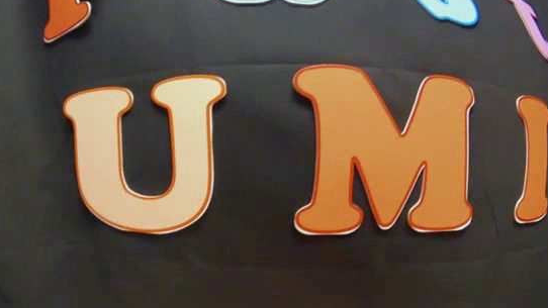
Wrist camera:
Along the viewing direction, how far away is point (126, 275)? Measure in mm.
552mm
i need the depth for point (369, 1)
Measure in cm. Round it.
60cm
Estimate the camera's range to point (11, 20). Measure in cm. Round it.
57cm
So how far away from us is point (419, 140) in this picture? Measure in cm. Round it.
56cm
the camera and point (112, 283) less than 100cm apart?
yes
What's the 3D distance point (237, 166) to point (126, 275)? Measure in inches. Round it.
13in
